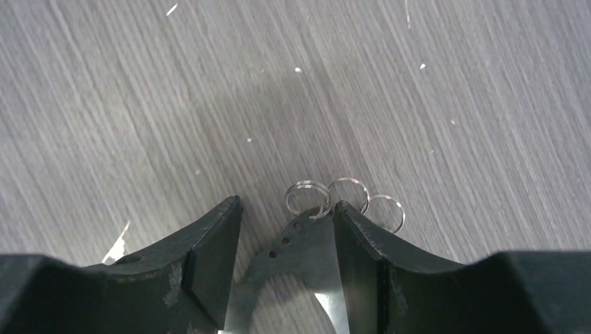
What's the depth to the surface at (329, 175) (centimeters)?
16.1
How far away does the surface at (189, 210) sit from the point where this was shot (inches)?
5.9
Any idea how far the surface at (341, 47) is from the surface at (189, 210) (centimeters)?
11.8
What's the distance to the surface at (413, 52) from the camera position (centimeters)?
17.2
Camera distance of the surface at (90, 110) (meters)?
0.143
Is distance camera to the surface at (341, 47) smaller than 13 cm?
no
